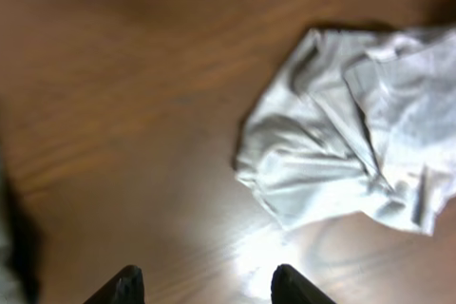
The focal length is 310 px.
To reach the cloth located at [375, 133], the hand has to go right.
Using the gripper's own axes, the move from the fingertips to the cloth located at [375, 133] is 173 mm to the right, 32 mm down and 232 mm forward.
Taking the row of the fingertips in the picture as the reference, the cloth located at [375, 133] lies above it.
